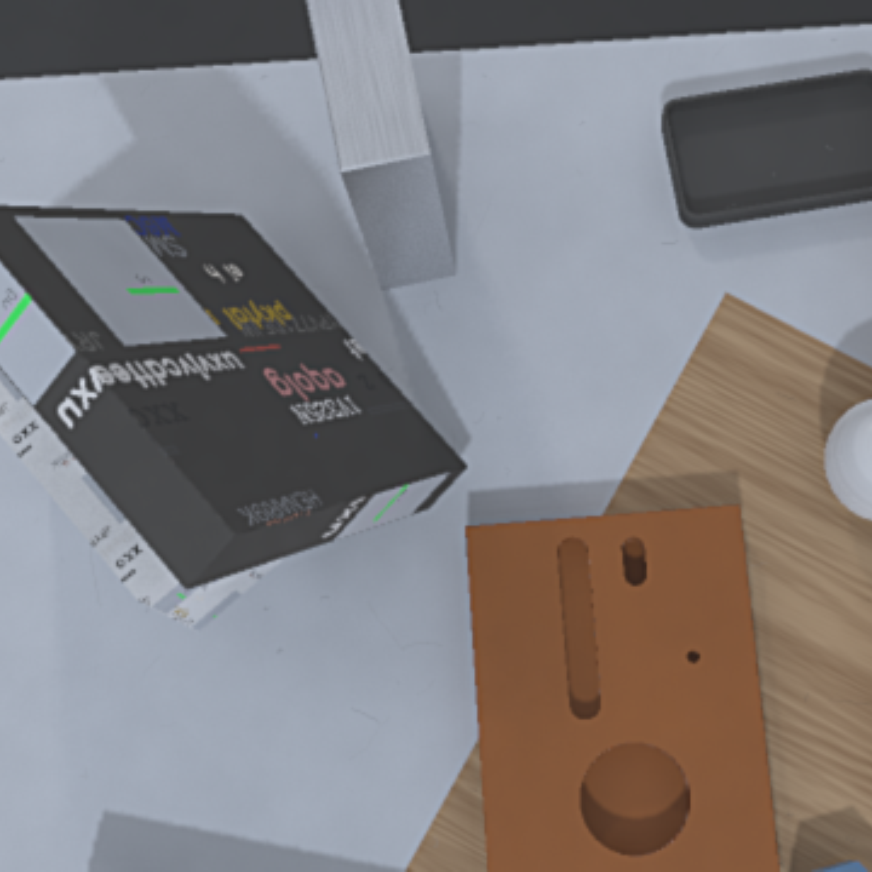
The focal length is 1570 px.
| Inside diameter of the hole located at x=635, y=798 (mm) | 37 mm |
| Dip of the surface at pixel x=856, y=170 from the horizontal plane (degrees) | 0° |
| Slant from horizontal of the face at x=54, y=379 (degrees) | 30° |
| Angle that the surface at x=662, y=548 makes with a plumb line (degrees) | 90° |
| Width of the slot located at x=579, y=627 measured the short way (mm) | 11 mm |
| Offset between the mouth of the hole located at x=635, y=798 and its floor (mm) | 12 mm |
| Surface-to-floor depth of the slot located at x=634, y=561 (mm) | 11 mm |
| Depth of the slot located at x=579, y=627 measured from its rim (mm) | 6 mm |
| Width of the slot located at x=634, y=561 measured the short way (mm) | 8 mm |
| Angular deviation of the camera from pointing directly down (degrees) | 15° |
